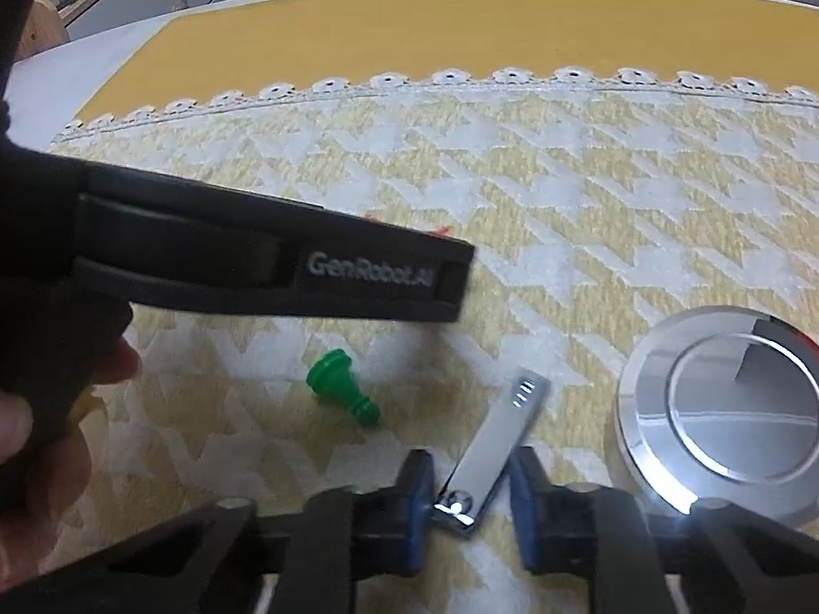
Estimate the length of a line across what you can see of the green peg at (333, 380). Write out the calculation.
True span ≈ 2.4 cm
Endpoints: (321, 357), (357, 424)
Span in pixels = √((357 - 321)² + (424 - 357)²) = 76 px
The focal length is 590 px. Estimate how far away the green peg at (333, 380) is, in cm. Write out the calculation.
Distance = focal length · true span / span in pixels = 590 · 2.4 / 76 = 18.6 cm
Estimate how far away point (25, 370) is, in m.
0.089
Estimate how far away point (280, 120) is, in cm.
30.0
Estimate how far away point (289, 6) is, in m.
0.415
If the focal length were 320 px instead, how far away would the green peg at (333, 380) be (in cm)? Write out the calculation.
Distance = focal length · true span / span in pixels = 320 · 2.4 / 76 = 10.1 cm
